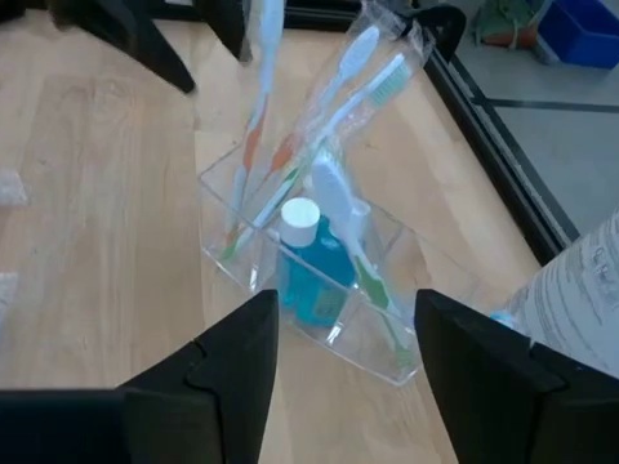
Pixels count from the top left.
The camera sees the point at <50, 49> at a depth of 436 mm.
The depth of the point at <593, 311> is 209 mm.
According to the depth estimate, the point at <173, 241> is 323 mm from the camera.
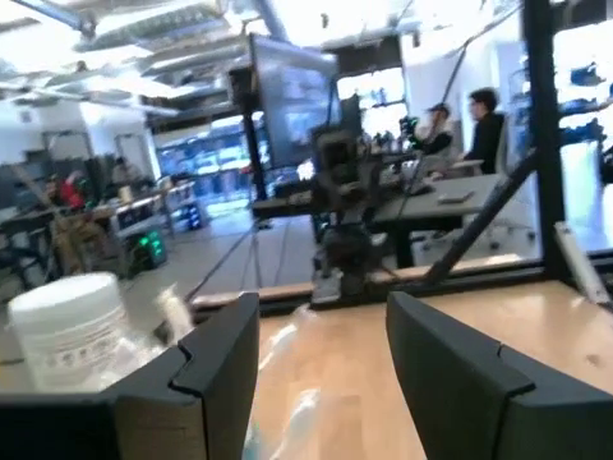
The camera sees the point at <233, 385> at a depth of 76 mm.
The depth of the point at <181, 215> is 5531 mm.
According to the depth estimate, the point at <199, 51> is 5304 mm from the camera.
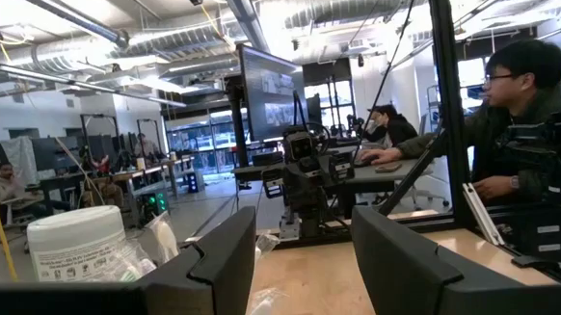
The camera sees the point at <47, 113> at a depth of 5072 mm.
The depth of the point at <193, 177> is 5529 mm.
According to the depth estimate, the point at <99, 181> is 4562 mm from the camera.
